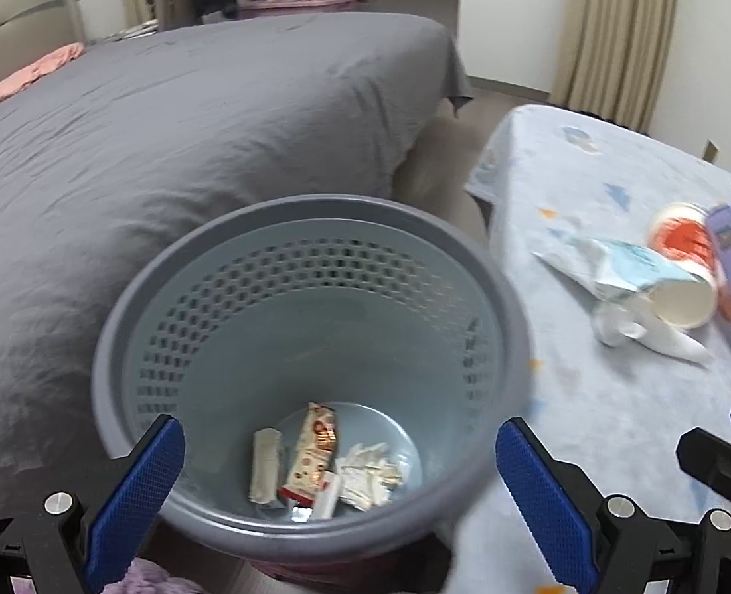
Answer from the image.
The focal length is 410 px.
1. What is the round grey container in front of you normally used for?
Holding rubbish
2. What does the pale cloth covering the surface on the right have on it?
It has scattered blue and orange shapes on a pale background.
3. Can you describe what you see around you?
I'm in what looks like a bedroom, with a bed under a grey cover on the left and a cloth-covered surface on the right. Between my two blue-padded fingers is a round grey bin with a few wrappers and crumpled scraps at the bottom. A paper cup and a light blue packet lie on the cloth, and beige curtains hang in the background.
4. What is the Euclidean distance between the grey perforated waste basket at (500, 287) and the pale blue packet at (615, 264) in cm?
roughly 7.5cm
